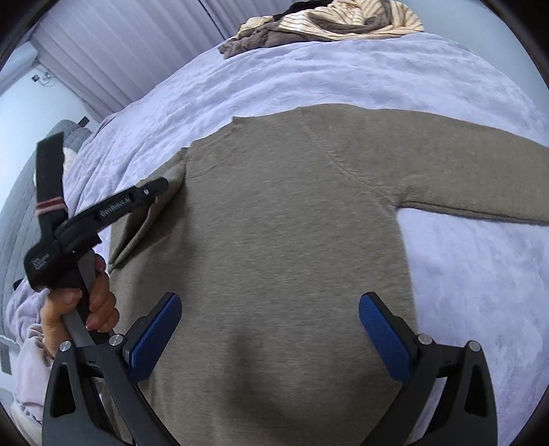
Point x=354, y=194 appears at a camera distance of 16.7cm.
The camera is separated from point x=409, y=155 by 15.8cm.
The z-distance from the camera to point x=260, y=261 is 17.5cm.
Point x=295, y=174 appears at a camera distance of 20.8cm.
